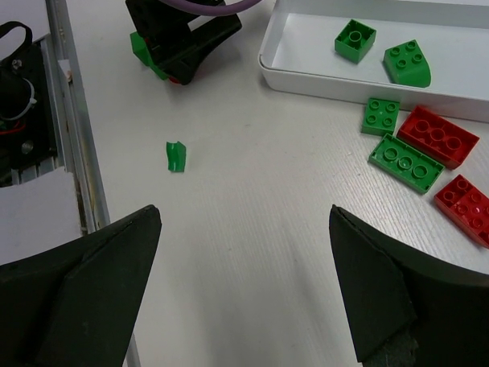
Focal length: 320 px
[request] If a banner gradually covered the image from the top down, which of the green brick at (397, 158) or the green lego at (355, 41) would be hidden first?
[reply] the green lego
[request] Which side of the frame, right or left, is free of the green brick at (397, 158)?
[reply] left
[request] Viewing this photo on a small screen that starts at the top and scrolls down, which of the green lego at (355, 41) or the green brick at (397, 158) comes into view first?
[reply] the green lego
